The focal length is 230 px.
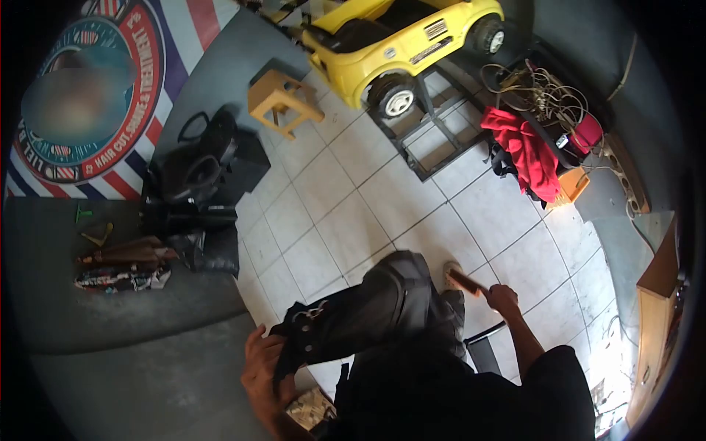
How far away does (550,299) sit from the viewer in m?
0.793

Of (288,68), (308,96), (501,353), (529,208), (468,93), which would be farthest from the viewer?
(308,96)

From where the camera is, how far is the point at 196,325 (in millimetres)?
1358

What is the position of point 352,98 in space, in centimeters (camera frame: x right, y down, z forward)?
(1.1, -36.6, 57.7)

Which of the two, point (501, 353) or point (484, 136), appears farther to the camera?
point (484, 136)

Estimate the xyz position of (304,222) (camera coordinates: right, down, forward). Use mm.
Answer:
(-307, -27, 1567)

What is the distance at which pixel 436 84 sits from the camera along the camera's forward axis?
1.089m

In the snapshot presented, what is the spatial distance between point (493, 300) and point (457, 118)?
103.6 cm

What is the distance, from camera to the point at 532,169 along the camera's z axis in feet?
2.003

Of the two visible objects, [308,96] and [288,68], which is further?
[308,96]

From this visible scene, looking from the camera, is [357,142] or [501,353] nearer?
[501,353]

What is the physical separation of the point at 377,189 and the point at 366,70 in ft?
2.790

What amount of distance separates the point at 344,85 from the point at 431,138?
779mm

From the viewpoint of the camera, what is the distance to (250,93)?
4.084 ft

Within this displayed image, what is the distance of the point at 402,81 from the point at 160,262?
2035 mm

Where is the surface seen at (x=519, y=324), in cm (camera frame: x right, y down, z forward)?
(36.6, 21.2, 34.6)

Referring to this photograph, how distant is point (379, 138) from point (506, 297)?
1147 mm

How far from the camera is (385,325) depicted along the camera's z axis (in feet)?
1.298

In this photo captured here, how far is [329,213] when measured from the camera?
4.824 feet

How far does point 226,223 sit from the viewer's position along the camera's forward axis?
1.854 m

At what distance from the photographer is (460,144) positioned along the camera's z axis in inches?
42.27

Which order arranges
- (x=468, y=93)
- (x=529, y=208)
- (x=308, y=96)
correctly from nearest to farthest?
(x=529, y=208), (x=468, y=93), (x=308, y=96)

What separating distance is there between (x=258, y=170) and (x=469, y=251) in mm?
1662
